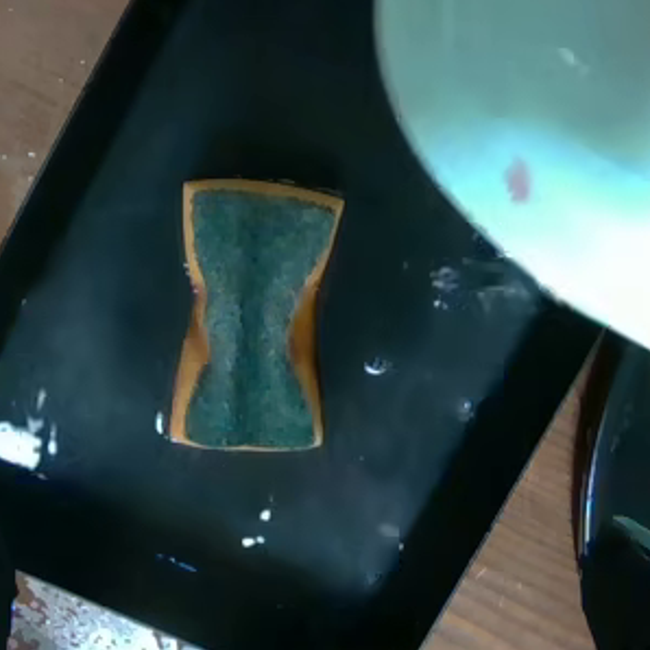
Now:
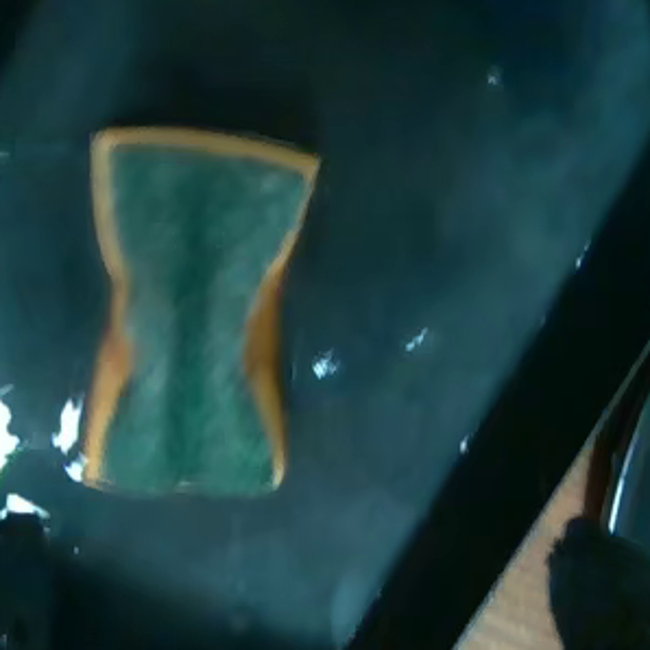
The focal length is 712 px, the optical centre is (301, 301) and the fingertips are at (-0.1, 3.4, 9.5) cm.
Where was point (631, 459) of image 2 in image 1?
[602, 439]
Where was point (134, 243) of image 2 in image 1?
[211, 260]
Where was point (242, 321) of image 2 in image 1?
[288, 317]
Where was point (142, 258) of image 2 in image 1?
[217, 271]
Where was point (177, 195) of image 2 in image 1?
[242, 224]
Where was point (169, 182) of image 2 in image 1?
[236, 215]
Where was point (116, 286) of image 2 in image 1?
[198, 295]
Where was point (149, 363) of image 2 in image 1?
[221, 350]
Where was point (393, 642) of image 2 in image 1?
[414, 585]
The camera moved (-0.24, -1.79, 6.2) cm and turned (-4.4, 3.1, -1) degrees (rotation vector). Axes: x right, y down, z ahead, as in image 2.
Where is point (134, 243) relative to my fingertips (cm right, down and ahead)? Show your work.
Match in image 1: (211, 260)
Lens distortion: small
With the camera's turn undone = (211, 260) rotated by (4.4, -3.1, 1) degrees = (172, 202)
Disparity in y = 202 - 243 = -41 px
Pixels from centre = 202 - 301 = -99 px
Depth = (focal length · move down - pixels from centre · move ahead) / disparity = (712 · (-1.79) - (-99) · 6.2) / (-41) = (-1274.48 - (-613.8)) / (-41) = -660.68 / (-41) = 16.1 cm
Right of the camera = (x - centre x) · depth / focal length = (134 - 301) · 16.1 / 712 = -3.8 cm
Down from the camera = (y - centre y) · depth / focal length = (243 - 301) · 16.1 / 712 = -1.3 cm
From the fingertips = (right, down, depth) - fingertips = (-3.8, -1.3, 16.1) - (-0.1, 3.4, 9.5) = (-3.7, -4.7, 6.6) cm
Would closing now pinch that exact spot? no
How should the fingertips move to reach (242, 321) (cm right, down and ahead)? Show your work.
Match in image 1: (288, 317)
Lens distortion: small
With the camera's turn undone = (288, 317) rotated by (4.4, -3.1, 1) degrees = (250, 262)
Disparity in y = 262 - 321 = -59 px
Pixels from centre = 262 - 301 = -39 px
Depth = (focal length · move down - pixels from centre · move ahead) / disparity = (712 · (-1.79) - (-39) · 6.2) / (-59) = (-1274.48 - (-241.8)) / (-59) = -1032.68 / (-59) = 17.5 cm
Right of the camera = (x - centre x) · depth / focal length = (242 - 301) · 17.5 / 712 = -1.5 cm
Down from the camera = (y - centre y) · depth / focal length = (321 - 301) · 17.5 / 712 = 0.5 cm
From the fingertips = (right, down, depth) - fingertips = (-1.5, 0.5, 17.5) - (-0.1, 3.4, 9.5) = (-1.4, -2.9, 8.0) cm
Would closing now pinch that exact spot? no
